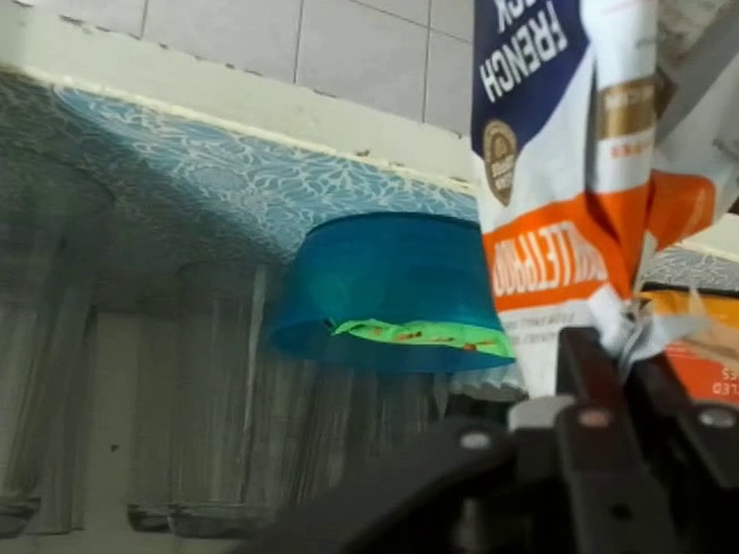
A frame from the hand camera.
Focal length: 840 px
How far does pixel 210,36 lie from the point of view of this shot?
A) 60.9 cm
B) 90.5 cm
A) 60.9 cm
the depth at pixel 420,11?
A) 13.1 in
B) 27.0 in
B) 27.0 in
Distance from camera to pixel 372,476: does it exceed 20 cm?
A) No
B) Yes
A) No
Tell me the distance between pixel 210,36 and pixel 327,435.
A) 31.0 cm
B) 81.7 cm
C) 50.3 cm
A) 31.0 cm
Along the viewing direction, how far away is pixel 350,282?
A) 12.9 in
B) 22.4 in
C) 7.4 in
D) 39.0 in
A) 12.9 in
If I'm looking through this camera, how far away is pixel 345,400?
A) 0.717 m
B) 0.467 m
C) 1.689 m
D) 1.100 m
B) 0.467 m
